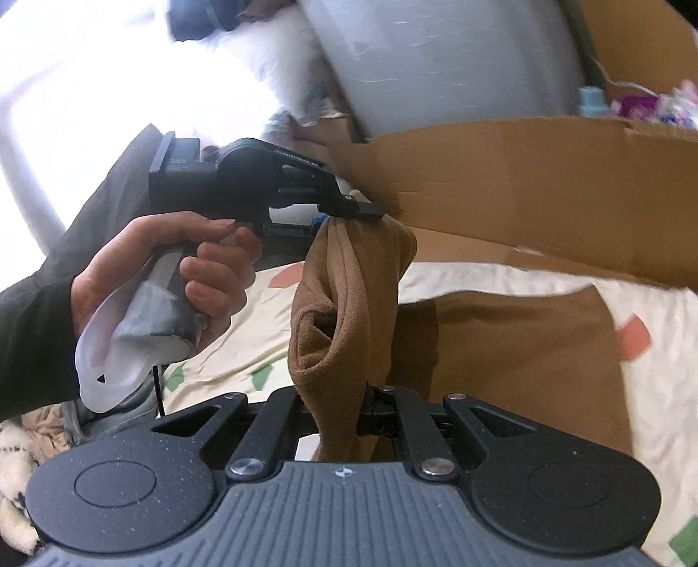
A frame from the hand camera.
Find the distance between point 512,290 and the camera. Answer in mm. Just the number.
403

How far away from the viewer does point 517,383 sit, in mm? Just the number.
286

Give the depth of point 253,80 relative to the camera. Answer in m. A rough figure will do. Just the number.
0.63

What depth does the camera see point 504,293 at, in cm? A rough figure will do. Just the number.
41

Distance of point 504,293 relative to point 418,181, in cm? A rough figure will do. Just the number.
31

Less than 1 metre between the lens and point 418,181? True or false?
True

